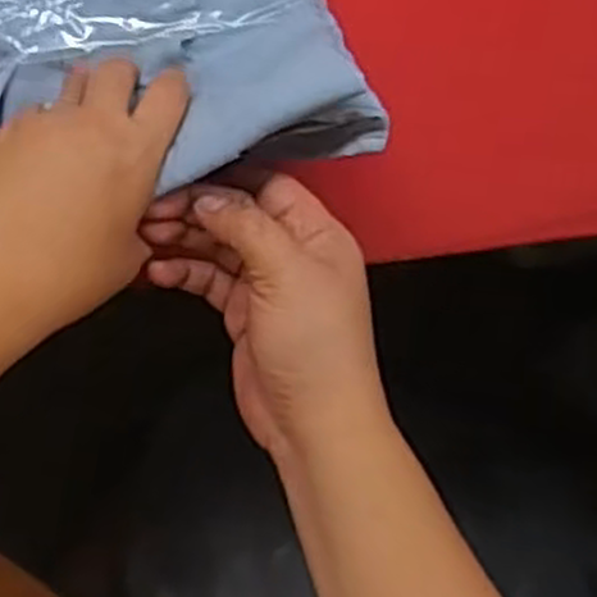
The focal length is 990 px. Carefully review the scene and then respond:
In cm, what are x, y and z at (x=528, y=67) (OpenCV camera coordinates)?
(13.1, -13.4, 57.8)

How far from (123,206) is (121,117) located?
43 millimetres

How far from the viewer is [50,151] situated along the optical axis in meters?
0.41

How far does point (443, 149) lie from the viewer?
57.2 cm

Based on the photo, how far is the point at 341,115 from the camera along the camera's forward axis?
45.0 cm

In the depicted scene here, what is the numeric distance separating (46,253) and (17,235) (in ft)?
0.05

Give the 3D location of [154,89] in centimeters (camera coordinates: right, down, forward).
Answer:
(-6.7, -9.8, 45.0)

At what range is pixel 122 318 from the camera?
1.26 metres

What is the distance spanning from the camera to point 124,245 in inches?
17.24

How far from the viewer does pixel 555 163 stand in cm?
57.9

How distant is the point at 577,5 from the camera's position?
58.3 cm

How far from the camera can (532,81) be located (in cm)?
57.8

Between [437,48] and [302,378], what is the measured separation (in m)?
0.24

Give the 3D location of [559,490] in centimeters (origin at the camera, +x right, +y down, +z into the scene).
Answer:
(33.0, 24.0, 138.3)

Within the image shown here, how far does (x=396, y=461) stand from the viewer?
42.7 cm
